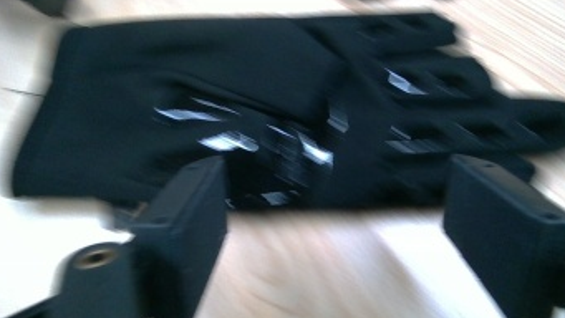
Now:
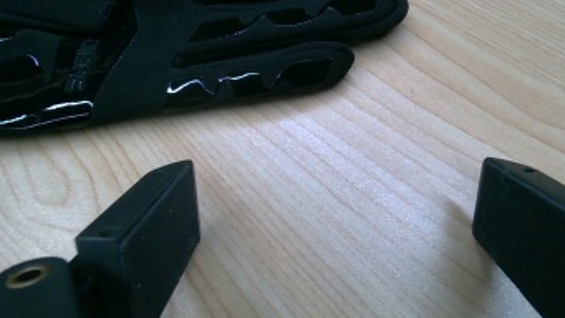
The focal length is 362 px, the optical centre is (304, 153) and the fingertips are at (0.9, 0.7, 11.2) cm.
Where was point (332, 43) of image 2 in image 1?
[518, 157]
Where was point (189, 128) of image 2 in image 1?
[378, 222]
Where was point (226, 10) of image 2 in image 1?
[421, 113]
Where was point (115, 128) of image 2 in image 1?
[312, 213]
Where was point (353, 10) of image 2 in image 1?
[540, 127]
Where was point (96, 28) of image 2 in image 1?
[302, 116]
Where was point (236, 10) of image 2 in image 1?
[430, 114]
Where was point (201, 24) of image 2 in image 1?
[399, 124]
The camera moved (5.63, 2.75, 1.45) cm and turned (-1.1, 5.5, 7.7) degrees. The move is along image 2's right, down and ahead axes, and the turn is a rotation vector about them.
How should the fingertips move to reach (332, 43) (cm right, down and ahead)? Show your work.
Match in image 1: (518, 157)
Lens distortion: small
Without the rotation = (518, 157) rotated by (1.1, -5.5, -7.7) degrees = (472, 125)
Parallax in x = 472 - 332 = 140 px
Pixels from centre = 472 - 304 = 168 px
Depth = (focal length * move right - pixels from centre * move ahead) / parallax = (362 * 5.63 - 168 * 1.45) / 140 = (2038.06 - 243.6) / 140 = 1794.46 / 140 = 12.8 cm
Right of the camera = (x - centre x) * depth / focal length = (332 - 304) * 12.8 / 362 = 1.0 cm
Down from the camera = (y - centre y) * depth / focal length = (43 - 153) * 12.8 / 362 = -3.9 cm
From the fingertips = (right, down, depth) - fingertips = (1.0, -3.9, 12.8) - (0.9, 0.7, 11.2) = (0.1, -4.6, 1.6) cm
If I closed now, would that point be between the fingertips? no
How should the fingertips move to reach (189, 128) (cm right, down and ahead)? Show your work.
Match in image 1: (378, 222)
Lens distortion: small
Without the rotation = (378, 222) rotated by (1.1, -5.5, -7.7) degrees = (350, 206)
Parallax in x = 350 - 189 = 161 px
Pixels from centre = 350 - 304 = 46 px
Depth = (focal length * move right - pixels from centre * move ahead) / parallax = (362 * 5.63 - 46 * 1.45) / 161 = (2038.06 - 66.7) / 161 = 1971.36 / 161 = 12.2 cm
Right of the camera = (x - centre x) * depth / focal length = (189 - 304) * 12.2 / 362 = -3.9 cm
Down from the camera = (y - centre y) * depth / focal length = (128 - 153) * 12.2 / 362 = -0.8 cm
From the fingertips = (right, down, depth) - fingertips = (-3.9, -0.8, 12.2) - (0.9, 0.7, 11.2) = (-4.8, -1.5, 1.0) cm
If I closed now, would that point be between the fingertips? maybe
